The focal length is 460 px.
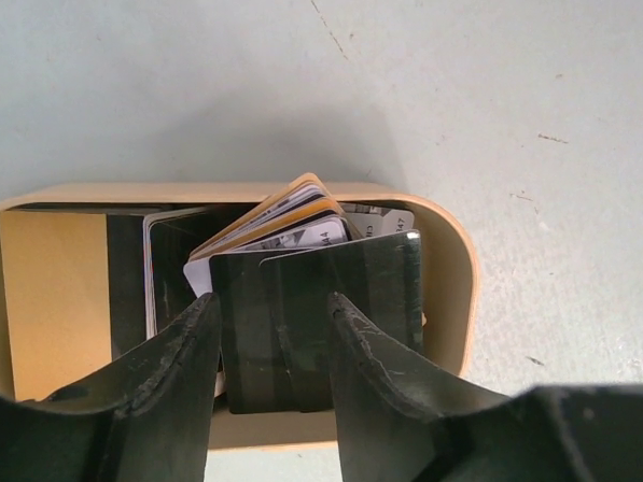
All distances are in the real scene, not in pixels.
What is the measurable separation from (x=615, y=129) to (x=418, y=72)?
100 mm

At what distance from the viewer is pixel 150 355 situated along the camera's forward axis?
0.295ft

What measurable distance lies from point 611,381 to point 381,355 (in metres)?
0.231

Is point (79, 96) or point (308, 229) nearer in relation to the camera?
point (308, 229)

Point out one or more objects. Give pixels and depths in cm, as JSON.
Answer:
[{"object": "dark card", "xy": [379, 292], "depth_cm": 16.3}]

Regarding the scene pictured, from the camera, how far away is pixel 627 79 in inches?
8.72

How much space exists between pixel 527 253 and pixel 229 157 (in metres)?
0.149

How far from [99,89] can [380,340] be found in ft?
0.480

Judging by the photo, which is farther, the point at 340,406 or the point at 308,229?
the point at 308,229

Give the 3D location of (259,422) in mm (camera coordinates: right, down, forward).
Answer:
(-26, 74, 186)

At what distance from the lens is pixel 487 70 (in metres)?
0.206

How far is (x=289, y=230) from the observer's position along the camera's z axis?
150mm

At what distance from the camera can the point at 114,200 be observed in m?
0.146

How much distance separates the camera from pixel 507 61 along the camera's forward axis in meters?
0.207

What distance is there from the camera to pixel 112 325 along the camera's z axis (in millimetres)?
161

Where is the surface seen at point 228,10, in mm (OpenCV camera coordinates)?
(-36, -89, 177)

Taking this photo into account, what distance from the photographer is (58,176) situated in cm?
17.7

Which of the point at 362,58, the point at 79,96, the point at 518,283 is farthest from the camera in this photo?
the point at 518,283
